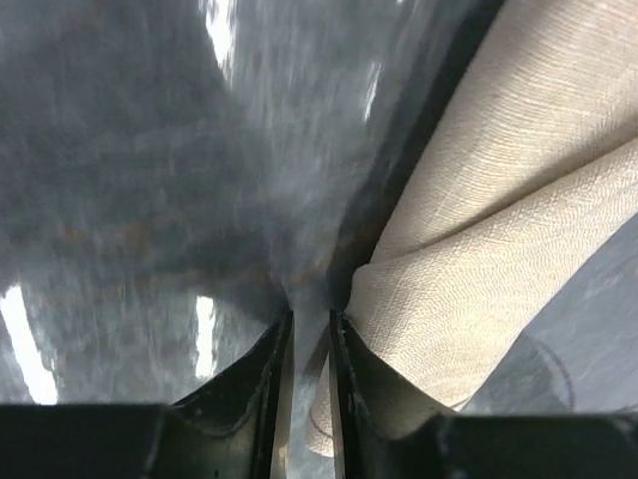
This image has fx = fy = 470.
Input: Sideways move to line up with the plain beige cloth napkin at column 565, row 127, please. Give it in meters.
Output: Right by 0.060m
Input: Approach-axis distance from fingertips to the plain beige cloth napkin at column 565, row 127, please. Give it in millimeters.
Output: 13mm
